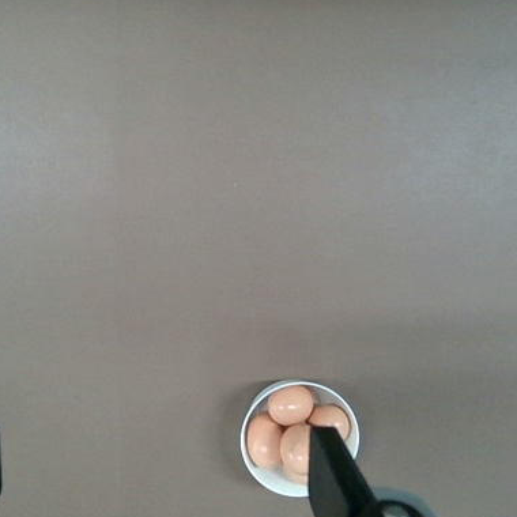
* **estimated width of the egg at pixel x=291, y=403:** 0.045 m
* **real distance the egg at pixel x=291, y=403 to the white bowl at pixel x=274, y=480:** 0.083 m
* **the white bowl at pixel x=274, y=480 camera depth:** 0.528 m
